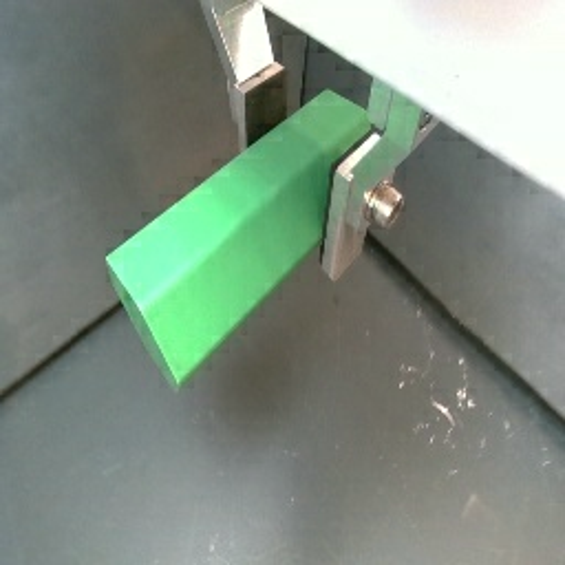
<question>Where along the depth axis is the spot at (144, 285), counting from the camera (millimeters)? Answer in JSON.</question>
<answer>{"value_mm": 102}</answer>
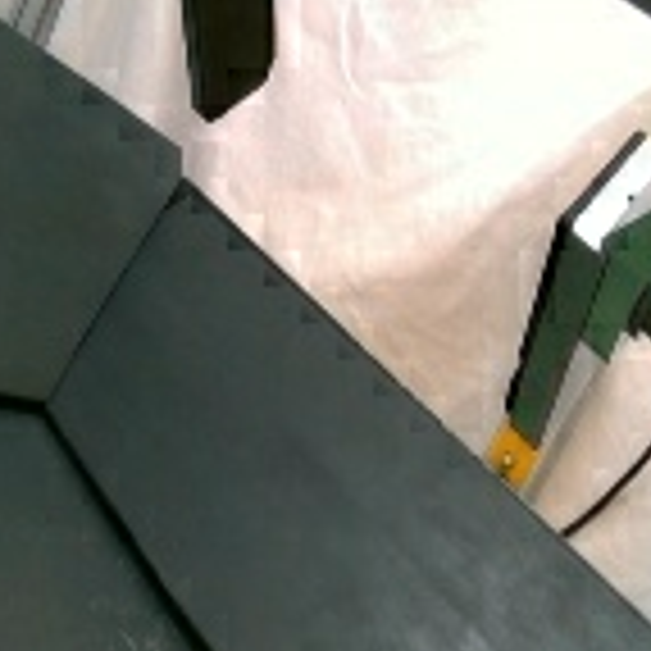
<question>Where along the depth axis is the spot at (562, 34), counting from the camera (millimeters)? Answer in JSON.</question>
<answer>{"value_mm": 600}</answer>
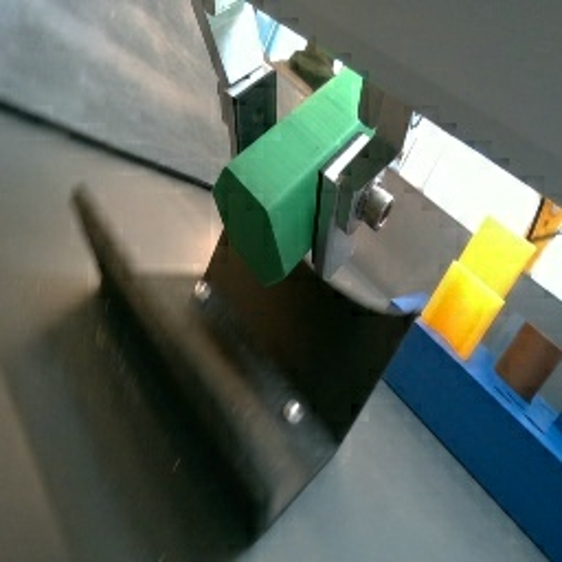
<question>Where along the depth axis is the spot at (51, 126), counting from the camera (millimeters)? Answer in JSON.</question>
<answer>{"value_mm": 270}</answer>
